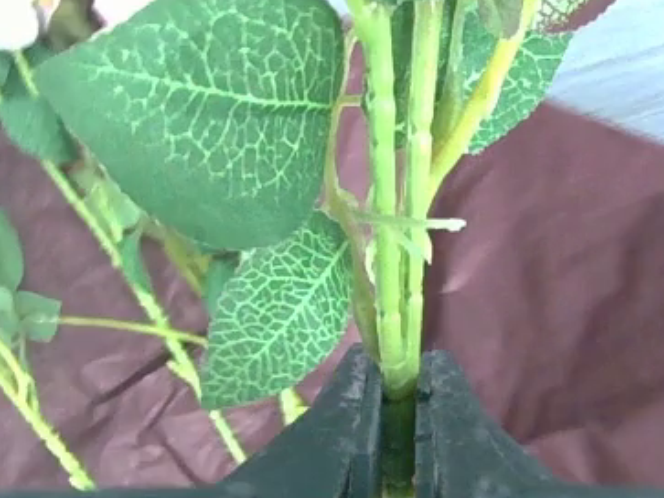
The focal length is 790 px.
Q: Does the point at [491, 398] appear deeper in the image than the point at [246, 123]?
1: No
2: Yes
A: 2
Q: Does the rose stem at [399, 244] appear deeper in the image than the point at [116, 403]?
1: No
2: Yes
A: 1
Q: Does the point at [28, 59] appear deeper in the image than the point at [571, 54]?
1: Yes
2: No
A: 2
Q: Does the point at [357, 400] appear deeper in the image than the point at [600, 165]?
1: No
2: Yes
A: 1
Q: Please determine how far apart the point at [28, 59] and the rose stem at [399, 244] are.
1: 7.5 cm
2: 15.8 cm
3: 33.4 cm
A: 3
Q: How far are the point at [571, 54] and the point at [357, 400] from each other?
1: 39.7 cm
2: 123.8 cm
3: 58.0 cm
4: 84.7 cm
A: 1
